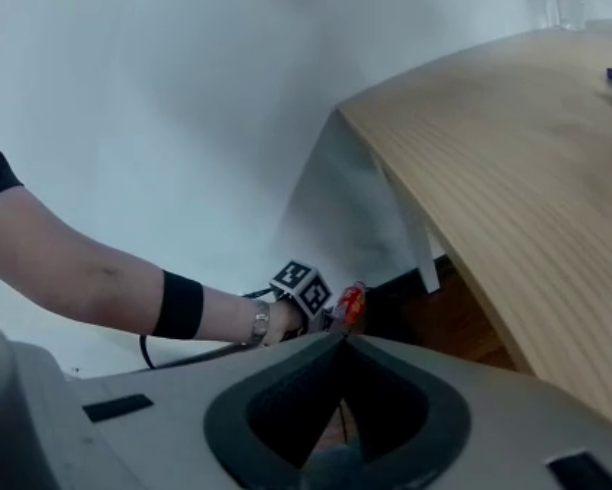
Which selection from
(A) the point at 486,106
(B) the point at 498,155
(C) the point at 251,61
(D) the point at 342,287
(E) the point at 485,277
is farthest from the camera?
(D) the point at 342,287

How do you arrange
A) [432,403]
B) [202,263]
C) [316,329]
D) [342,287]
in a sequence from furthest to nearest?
[342,287]
[202,263]
[316,329]
[432,403]

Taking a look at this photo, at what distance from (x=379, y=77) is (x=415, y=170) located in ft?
0.90

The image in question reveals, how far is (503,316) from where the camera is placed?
0.256 feet

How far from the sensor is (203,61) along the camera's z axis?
0.926ft

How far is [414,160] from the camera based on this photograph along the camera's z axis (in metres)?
0.17

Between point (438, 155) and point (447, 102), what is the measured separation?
0.11 m

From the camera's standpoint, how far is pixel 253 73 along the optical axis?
0.30m

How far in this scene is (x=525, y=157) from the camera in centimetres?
10.4

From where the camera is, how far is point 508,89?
0.472 feet

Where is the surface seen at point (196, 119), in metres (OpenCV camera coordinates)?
(-0.205, -0.218, 0.351)

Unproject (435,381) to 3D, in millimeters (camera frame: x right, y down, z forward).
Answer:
(41, 48, 59)

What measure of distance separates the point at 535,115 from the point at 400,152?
0.14m

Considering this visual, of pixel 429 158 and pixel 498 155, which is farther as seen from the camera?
pixel 429 158

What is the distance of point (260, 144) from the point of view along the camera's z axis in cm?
39.3

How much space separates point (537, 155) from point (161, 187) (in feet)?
1.95

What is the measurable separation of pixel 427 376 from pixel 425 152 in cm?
17.7

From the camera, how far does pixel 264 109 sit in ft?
1.14

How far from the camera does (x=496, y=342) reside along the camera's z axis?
0.54 m

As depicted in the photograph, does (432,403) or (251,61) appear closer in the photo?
(432,403)

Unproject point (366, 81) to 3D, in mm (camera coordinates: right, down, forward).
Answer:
(94, -285, 313)

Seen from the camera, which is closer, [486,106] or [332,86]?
[486,106]

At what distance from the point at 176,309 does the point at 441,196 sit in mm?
339
